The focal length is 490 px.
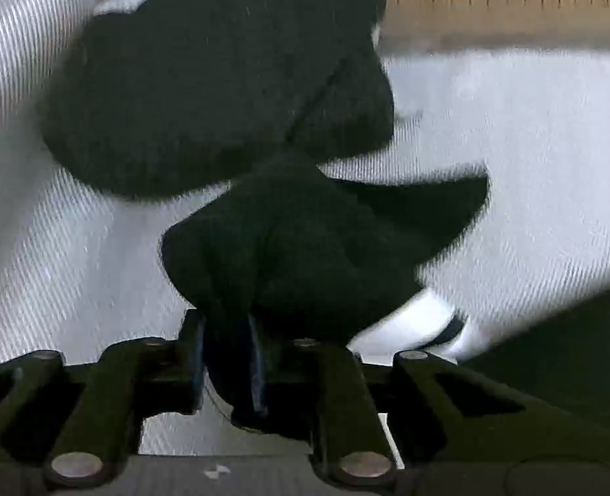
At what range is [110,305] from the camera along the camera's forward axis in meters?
0.31

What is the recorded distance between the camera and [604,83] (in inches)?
11.97

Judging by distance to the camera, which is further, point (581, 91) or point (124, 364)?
point (581, 91)

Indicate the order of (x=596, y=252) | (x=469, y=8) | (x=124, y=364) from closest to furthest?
(x=124, y=364) < (x=596, y=252) < (x=469, y=8)

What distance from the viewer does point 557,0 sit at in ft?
1.15

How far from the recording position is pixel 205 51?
11.35 inches

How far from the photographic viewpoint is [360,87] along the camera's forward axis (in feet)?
0.98

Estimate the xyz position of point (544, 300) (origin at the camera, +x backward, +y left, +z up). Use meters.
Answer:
(-0.240, -0.125, -0.029)

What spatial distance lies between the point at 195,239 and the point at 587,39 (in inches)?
13.95

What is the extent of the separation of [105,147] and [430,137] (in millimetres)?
211

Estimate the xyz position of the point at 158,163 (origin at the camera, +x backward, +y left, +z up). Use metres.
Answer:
(-0.290, 0.087, 0.050)

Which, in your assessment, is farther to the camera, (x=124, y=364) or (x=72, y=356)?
(x=72, y=356)

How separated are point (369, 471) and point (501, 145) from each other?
284 mm

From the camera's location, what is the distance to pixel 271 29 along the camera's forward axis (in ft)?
0.95

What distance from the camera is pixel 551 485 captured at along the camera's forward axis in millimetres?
57

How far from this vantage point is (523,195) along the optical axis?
27.9 cm

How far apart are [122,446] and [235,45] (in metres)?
0.27

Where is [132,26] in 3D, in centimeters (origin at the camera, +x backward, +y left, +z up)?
(-30.2, 11.4, 15.0)

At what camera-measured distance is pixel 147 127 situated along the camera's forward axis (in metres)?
0.29

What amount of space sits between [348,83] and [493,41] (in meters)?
0.15

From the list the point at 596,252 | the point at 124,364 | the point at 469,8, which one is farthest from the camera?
the point at 469,8

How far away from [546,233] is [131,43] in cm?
28.3
